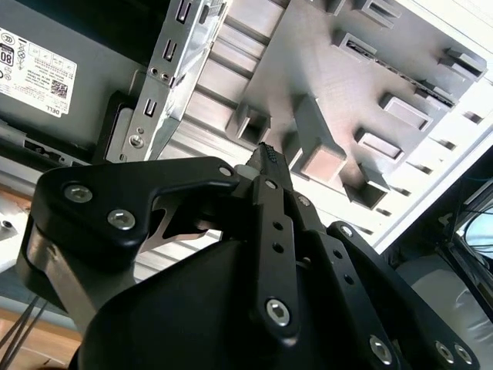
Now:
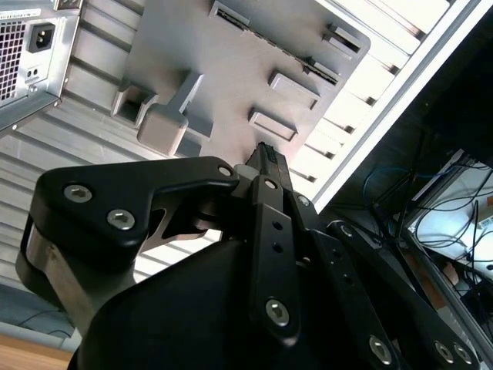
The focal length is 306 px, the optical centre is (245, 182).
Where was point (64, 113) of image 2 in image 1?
[181, 135]
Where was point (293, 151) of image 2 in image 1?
[394, 167]
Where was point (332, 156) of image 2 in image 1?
[430, 171]
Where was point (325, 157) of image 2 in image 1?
[423, 173]
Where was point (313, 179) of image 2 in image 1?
[408, 193]
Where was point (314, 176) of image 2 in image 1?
[409, 190]
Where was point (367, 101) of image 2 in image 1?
[472, 119]
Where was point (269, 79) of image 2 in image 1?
[382, 102]
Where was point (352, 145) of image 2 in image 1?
[451, 161]
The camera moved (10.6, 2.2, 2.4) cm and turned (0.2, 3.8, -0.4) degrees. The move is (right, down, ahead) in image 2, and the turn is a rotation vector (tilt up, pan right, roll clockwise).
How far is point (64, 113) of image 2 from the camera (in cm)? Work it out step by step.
Match in image 1: (181, 135)
Lens distortion: small
Corrected for the turn = (181, 135) rotated by (-0.2, -3.8, 0.4) degrees = (160, 135)
Shift in x = 160 - 64 = 96 px
Pixels from centre = 160 - 245 = -85 px
Depth = (focal length * move right - pixels from centre * move ahead) / shift = (306 * 10.6 - (-85) * 2.4) / 96 = (3243.6 - (-204)) / 96 = 3447.6 / 96 = 35.9 cm
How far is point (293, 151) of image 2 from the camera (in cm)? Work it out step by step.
Match in image 1: (394, 167)
Lens distortion: small
Corrected for the turn = (394, 167) rotated by (-0.2, -3.8, 0.4) degrees = (370, 169)
Shift in x = 370 - 293 = 77 px
Pixels from centre = 370 - 245 = 125 px
Depth = (focal length * move right - pixels from centre * move ahead) / shift = (306 * 10.6 - 125 * 2.4) / 77 = (3243.6 - 300) / 77 = 2943.6 / 77 = 38.2 cm
